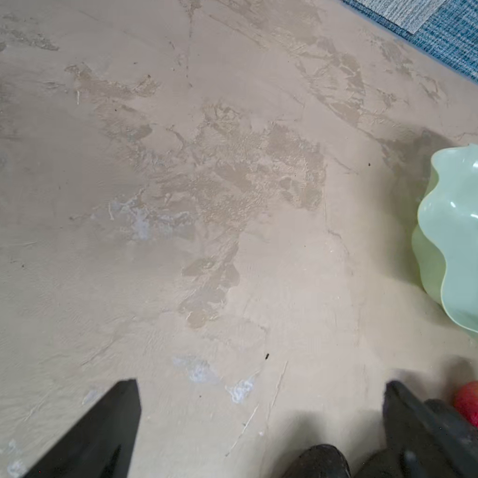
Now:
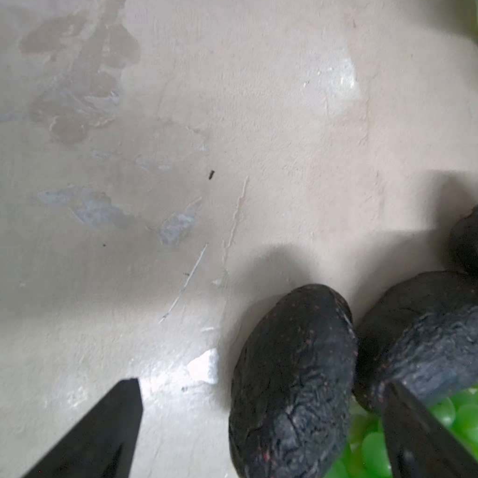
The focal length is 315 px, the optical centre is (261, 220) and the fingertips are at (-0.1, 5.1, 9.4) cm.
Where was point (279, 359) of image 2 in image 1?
out of view
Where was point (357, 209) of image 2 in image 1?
[351, 391]
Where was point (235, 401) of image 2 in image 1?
out of view
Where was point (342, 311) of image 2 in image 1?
[345, 467]
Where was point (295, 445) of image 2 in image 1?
out of view
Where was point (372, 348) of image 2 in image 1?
out of view
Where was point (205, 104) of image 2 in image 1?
[268, 311]
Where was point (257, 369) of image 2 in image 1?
out of view
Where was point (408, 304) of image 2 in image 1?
[384, 469]
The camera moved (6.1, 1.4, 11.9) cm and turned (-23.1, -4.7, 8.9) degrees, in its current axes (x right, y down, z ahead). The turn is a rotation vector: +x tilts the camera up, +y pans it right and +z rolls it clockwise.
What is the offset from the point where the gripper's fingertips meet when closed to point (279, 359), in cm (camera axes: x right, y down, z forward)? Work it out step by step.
In image 1: out of view, so can't triangulate
Estimated depth ≈ 13.7 cm
Right of the camera ≈ 0.8 cm
Down from the camera ≈ 5.6 cm
From the fingertips = (right, down, depth) − fingertips = (0.8, 5.6, 13.7) − (-0.1, 5.1, 9.4) = (0.9, 0.5, 4.3) cm
Would closing now pinch that exact spot? no
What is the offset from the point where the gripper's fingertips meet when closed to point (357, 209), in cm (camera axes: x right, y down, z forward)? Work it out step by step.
In image 1: (351, 391)
Lens distortion: small, but non-square pixels can throw off triangulation
Estimated depth ≈ 18.9 cm
Right of the camera = (x − centre x) × depth / focal length = (357 − 261) × 18.9 / 315 = 5.8 cm
Down from the camera = (y − centre y) × depth / focal length = (209 − 220) × 18.9 / 315 = -0.7 cm
From the fingertips = (right, down, depth) − fingertips = (5.8, -0.7, 18.9) − (-0.1, 5.1, 9.4) = (5.9, -5.8, 9.5) cm
Would closing now pinch that exact spot? no
